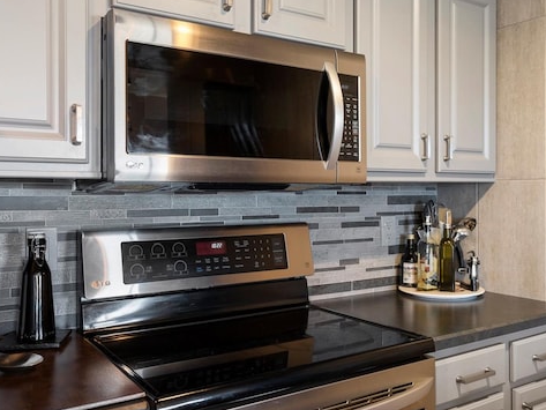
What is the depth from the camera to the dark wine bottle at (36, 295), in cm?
139.0
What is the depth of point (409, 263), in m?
2.197
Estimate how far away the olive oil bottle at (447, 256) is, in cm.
208.8
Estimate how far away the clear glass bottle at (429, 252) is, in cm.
212.7
